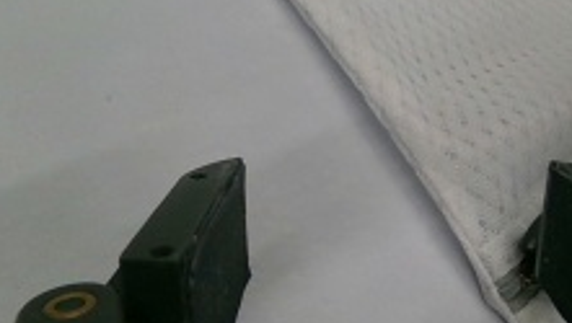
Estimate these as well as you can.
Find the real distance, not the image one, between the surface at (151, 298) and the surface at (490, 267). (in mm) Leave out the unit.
110
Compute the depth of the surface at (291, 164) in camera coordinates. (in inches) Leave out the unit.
6.1
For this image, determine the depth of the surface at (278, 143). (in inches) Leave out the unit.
6.1
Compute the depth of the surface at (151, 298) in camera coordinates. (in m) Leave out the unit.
0.072
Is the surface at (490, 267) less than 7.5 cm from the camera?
No
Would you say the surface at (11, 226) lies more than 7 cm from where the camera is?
Yes
